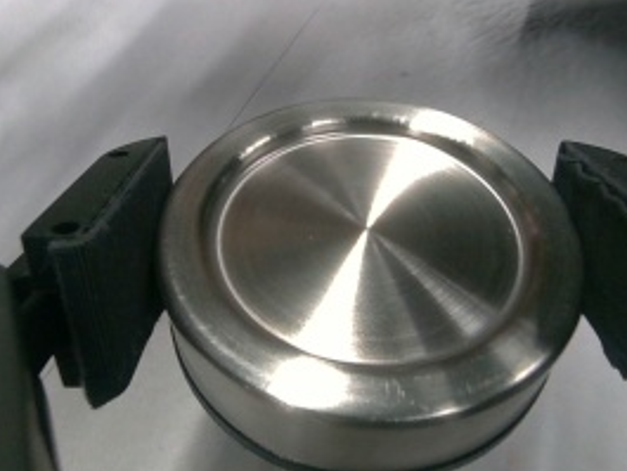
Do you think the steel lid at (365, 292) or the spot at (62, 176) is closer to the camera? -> steel lid at (365, 292)
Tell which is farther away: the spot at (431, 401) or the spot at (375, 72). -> spot at (375, 72)
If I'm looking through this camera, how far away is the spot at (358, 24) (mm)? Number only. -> 214
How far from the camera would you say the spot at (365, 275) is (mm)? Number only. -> 82
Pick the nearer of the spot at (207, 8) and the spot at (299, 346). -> spot at (299, 346)
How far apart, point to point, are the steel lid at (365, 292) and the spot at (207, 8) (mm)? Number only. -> 182
